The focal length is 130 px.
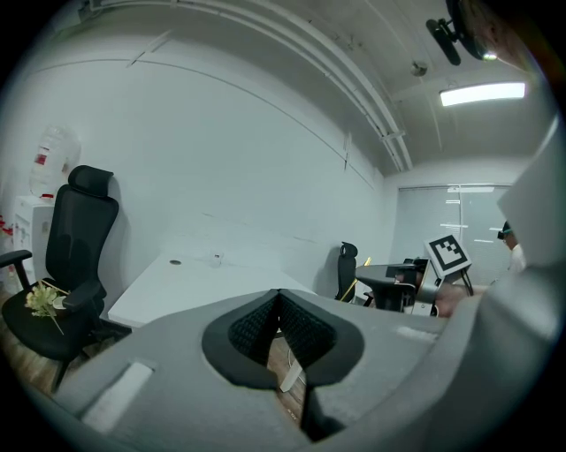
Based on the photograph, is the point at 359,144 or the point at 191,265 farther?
the point at 359,144

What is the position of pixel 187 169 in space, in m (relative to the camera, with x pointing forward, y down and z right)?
(0.721, -0.361, -0.620)

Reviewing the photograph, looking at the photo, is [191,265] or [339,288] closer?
[191,265]

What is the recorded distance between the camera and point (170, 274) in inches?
19.05

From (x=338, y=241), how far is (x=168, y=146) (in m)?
1.811

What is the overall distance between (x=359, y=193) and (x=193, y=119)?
2056 mm

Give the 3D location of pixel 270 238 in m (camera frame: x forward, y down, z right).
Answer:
(1.057, 0.115, -0.100)

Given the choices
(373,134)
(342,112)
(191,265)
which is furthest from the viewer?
(373,134)

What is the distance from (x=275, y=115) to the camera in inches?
39.96

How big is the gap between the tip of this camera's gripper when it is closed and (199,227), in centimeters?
87.3

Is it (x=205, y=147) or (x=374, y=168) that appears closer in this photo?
(x=205, y=147)

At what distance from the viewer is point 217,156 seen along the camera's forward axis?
31.98 inches

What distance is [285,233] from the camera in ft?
3.704

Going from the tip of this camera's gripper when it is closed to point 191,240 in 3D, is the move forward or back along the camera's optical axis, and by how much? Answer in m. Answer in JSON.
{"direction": "forward", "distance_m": 0.651}

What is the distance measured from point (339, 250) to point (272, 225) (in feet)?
3.128

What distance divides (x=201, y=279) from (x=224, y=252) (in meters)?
0.318

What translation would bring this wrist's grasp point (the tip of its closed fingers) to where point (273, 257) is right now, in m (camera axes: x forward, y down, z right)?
(0.970, 0.219, -0.082)

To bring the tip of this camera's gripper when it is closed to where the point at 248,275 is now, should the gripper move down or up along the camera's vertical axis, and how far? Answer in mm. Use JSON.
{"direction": "down", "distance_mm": 278}

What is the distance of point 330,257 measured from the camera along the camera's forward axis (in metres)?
1.458

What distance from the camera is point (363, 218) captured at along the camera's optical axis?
1.823 metres

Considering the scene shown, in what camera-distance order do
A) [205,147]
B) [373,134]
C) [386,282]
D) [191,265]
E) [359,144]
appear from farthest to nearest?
1. [373,134]
2. [359,144]
3. [205,147]
4. [191,265]
5. [386,282]

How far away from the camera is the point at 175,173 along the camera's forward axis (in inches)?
26.97

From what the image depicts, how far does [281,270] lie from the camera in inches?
44.43

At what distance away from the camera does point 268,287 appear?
2.380 ft

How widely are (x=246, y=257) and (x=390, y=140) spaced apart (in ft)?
8.490

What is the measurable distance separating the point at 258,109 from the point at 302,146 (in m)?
0.523

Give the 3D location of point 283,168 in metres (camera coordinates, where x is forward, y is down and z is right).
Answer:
(1.088, -0.483, 0.006)
